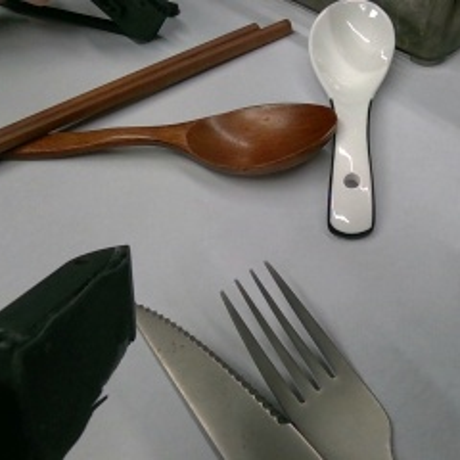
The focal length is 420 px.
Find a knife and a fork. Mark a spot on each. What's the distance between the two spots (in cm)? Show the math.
Knife: at (252, 434), depth ≈ 11.5 cm
Fork: at (330, 405), depth ≈ 11.9 cm
Offset across the image ≈ 2.3 cm
Depth offset = 11.9 - 11.5 = 0.4 cm
Straight-line distance = sqrt(offset across the image^2 + depth offset^2) = sqrt(2.3^2 + 0.4^2) = 2.3 cm
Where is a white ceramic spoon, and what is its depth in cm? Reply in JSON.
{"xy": [353, 39], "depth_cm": 20.9}
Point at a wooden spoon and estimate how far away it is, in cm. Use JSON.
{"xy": [253, 140], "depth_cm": 17.2}
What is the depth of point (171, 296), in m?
0.147
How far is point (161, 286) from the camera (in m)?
0.150
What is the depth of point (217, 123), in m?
0.180
